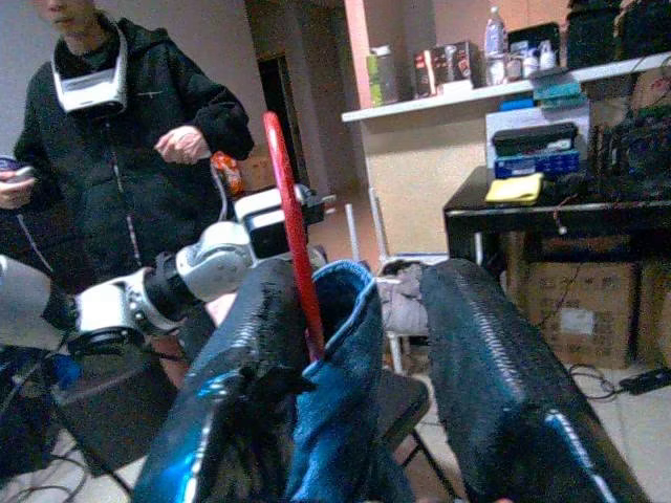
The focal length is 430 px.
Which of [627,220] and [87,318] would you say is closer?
[87,318]

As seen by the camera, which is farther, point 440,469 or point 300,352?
point 440,469

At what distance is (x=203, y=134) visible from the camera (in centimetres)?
102.9

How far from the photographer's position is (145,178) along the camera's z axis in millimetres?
1058

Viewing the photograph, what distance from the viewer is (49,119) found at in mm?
1044

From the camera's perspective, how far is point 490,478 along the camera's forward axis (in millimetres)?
64

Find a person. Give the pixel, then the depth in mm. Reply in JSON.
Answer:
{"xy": [104, 157], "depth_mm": 1044}

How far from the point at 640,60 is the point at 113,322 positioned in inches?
62.16

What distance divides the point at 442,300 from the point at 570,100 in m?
1.584

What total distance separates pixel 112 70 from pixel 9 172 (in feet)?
1.089

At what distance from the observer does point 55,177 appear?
1.106 metres

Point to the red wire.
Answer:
(288, 231)

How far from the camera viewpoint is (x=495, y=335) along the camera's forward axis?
66mm

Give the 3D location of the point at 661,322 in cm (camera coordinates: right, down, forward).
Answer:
(85.3, 19.5, 110.4)

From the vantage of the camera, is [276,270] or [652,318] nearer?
[276,270]

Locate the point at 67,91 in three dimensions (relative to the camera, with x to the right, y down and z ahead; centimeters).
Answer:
(-63.9, -37.3, 100.3)

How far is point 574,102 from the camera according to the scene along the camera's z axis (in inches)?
54.48

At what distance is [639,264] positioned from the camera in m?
1.241

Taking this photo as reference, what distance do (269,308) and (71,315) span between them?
374 mm
